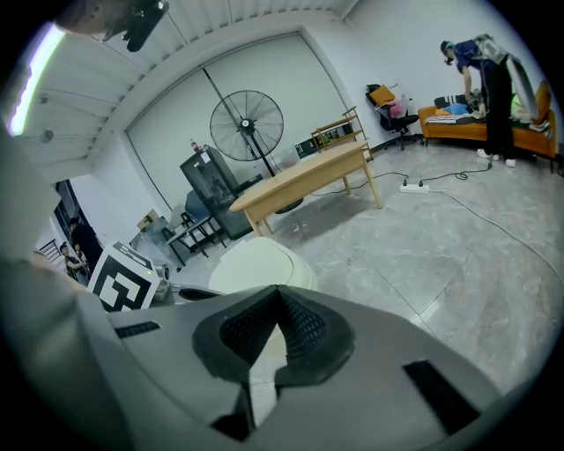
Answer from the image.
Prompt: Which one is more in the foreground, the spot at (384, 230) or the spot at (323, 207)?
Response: spot at (384, 230)

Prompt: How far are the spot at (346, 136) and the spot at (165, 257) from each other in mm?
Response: 3021

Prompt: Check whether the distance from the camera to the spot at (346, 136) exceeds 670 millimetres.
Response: Yes.

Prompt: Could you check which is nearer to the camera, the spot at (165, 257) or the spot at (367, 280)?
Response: spot at (367, 280)

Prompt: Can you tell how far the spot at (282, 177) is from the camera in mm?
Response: 827

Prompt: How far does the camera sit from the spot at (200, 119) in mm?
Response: 1510

